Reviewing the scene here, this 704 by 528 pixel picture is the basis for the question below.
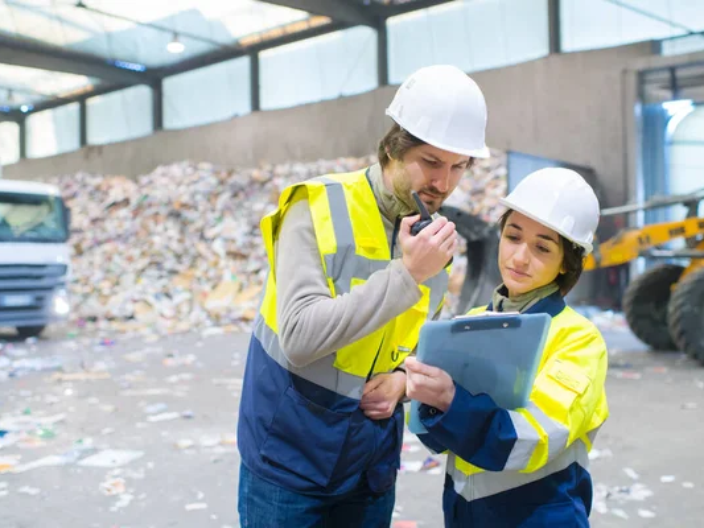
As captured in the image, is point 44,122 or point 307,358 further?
point 44,122

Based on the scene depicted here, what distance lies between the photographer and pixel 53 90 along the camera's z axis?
24.2 metres

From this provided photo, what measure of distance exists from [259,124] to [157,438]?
15.3m

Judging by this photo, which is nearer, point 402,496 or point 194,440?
point 402,496

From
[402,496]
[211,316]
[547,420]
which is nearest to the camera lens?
[547,420]

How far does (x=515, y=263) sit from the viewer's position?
178 centimetres

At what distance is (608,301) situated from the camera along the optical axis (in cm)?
1321

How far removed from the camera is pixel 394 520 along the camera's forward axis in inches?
149

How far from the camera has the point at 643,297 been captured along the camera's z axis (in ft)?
29.8

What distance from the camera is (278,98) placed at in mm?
19627

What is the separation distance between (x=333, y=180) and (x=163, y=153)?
21695 millimetres

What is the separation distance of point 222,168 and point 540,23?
7.85 metres

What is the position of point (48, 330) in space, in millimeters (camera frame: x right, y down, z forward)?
(-5169, 1135, 12418)

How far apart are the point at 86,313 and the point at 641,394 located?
10.3 meters

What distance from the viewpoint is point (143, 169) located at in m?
23.0

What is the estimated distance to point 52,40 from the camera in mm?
18228

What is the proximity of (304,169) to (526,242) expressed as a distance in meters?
15.1

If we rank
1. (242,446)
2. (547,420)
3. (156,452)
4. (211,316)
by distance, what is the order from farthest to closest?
1. (211,316)
2. (156,452)
3. (242,446)
4. (547,420)

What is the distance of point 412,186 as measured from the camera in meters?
1.71

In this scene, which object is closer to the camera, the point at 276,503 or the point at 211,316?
the point at 276,503

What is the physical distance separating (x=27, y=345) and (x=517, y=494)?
1030cm

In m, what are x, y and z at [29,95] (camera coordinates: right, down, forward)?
(-10.99, -5.74, 24.89)

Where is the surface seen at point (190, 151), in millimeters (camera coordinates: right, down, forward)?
(-4775, -3348, 21561)
